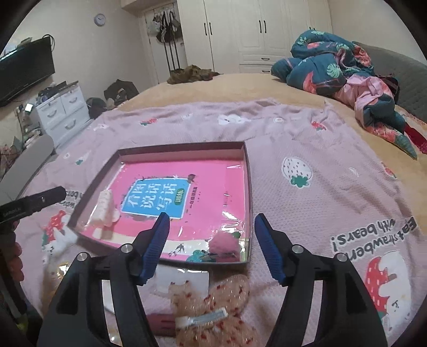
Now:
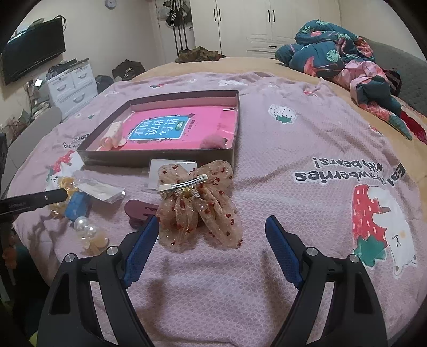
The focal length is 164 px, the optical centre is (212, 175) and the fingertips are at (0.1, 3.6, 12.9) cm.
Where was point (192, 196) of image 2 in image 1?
[213, 329]
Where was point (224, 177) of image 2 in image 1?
[242, 301]
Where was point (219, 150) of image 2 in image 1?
[234, 263]
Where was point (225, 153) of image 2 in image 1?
[241, 265]
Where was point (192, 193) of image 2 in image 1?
[212, 326]
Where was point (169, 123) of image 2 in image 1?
[166, 192]
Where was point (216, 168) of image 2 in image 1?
[232, 288]
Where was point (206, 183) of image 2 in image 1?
[226, 319]
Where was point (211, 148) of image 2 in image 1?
[224, 259]
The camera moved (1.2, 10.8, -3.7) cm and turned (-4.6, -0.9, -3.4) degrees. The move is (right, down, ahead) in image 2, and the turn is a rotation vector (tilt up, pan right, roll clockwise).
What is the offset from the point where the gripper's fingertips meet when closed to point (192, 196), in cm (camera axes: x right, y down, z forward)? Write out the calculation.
Same point in image 1: (213, 329)
Lens distortion: too large to triangulate
Estimated depth ≈ 14.2 cm
Right of the camera = (x - centre x) · depth / focal length = (192 - 212) · 14.2 / 164 = -1.7 cm
Down from the camera = (y - centre y) · depth / focal length = (196 - 175) · 14.2 / 164 = 1.8 cm
From the fingertips = (right, down, depth) - fingertips = (-1.7, 1.8, 14.2) - (0.1, 3.6, 12.9) = (-1.8, -1.8, 1.3) cm
Between the fingers? no
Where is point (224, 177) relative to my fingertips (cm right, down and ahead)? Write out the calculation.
Same point in image 1: (242, 301)
Lens distortion: too large to triangulate
Estimated depth ≈ 16.4 cm
Right of the camera = (x - centre x) · depth / focal length = (224 - 212) · 16.4 / 164 = 1.2 cm
Down from the camera = (y - centre y) · depth / focal length = (177 - 175) · 16.4 / 164 = 0.2 cm
From the fingertips = (right, down, depth) - fingertips = (1.2, 0.2, 16.4) - (0.1, 3.6, 12.9) = (1.1, -3.4, 3.5) cm
Between the fingers? no
